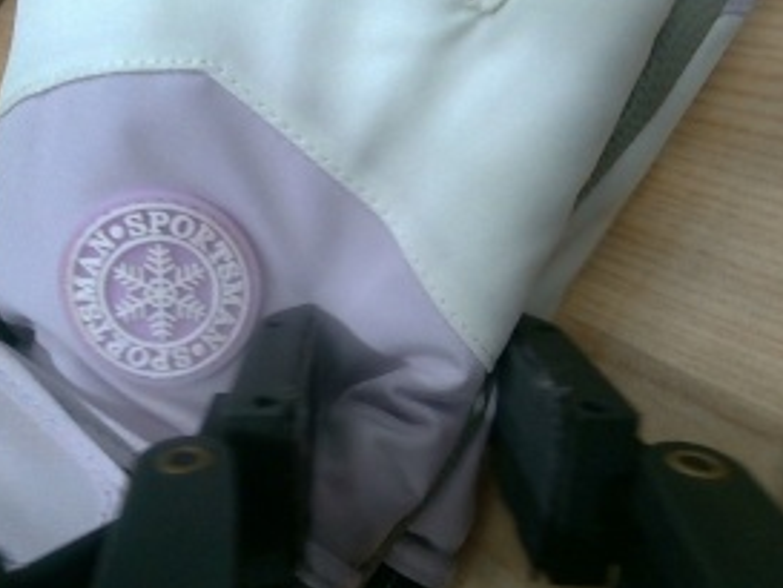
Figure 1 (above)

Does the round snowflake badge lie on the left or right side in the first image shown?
Left
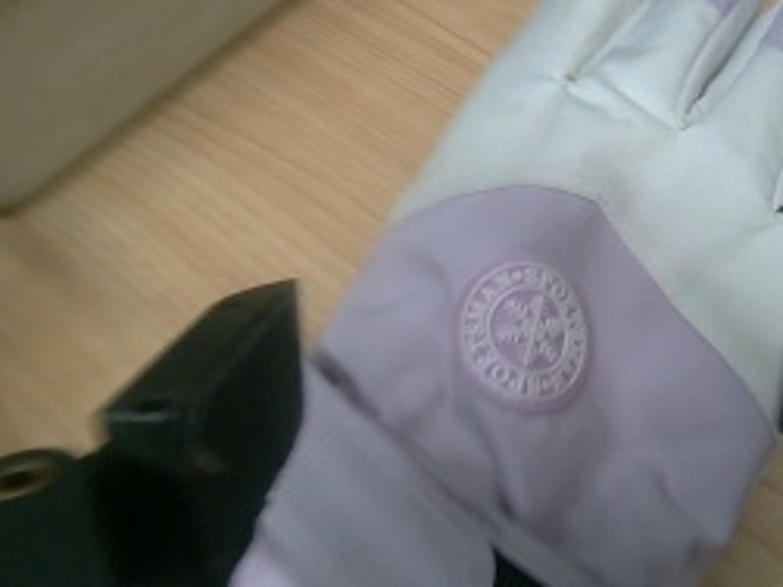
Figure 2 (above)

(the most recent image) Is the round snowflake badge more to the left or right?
Right
